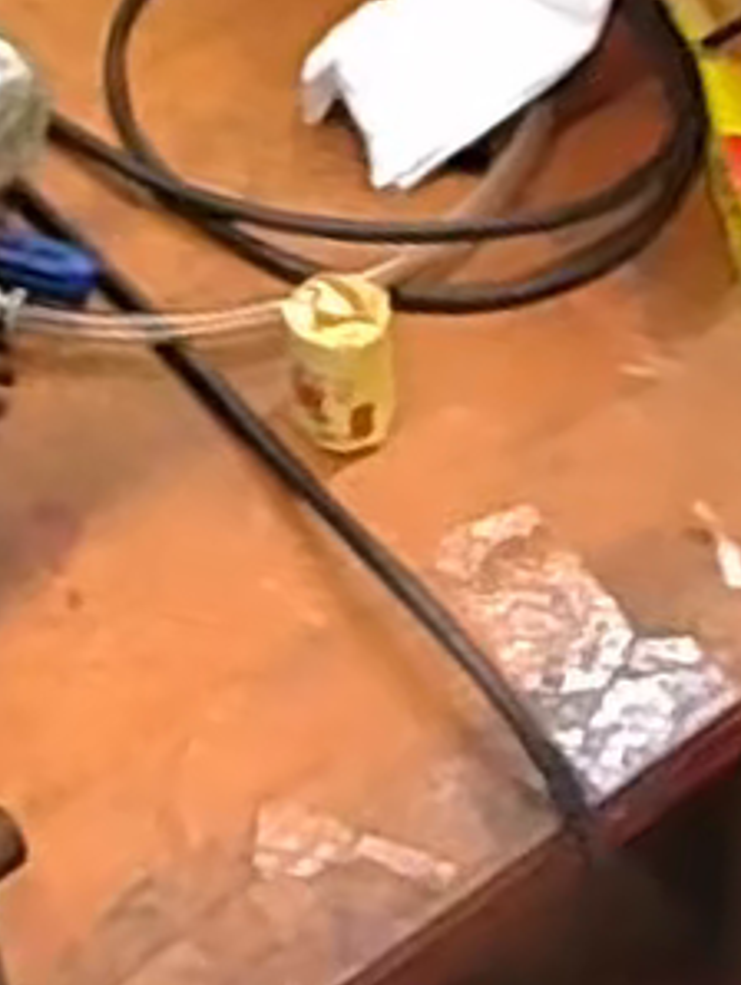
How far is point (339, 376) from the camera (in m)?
0.534
